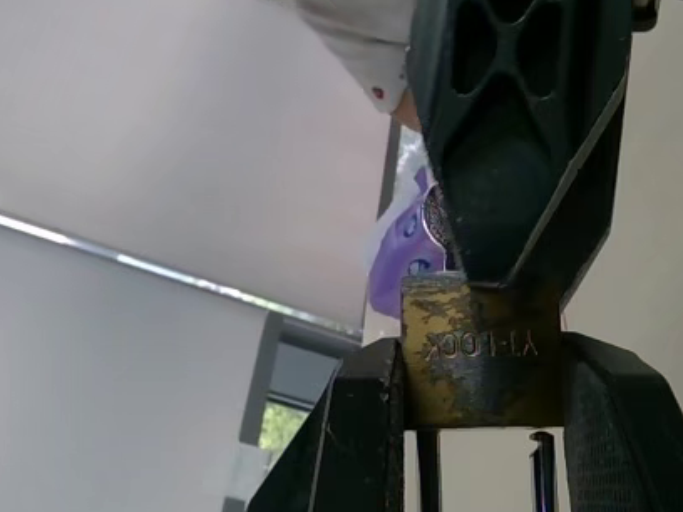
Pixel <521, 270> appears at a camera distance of 99 millimetres.
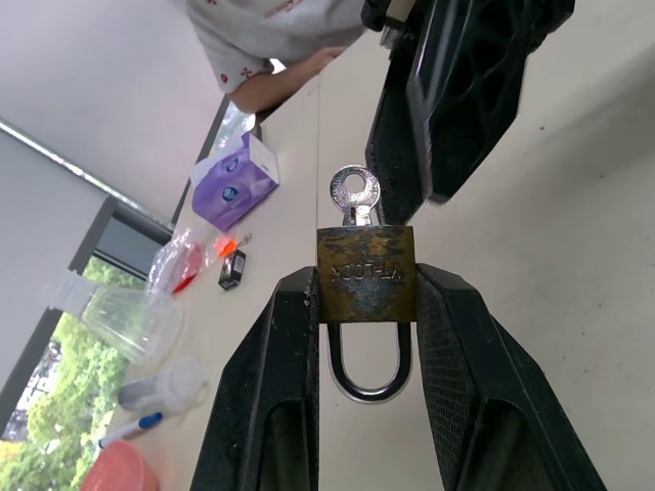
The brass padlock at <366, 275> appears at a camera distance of 97 millimetres.
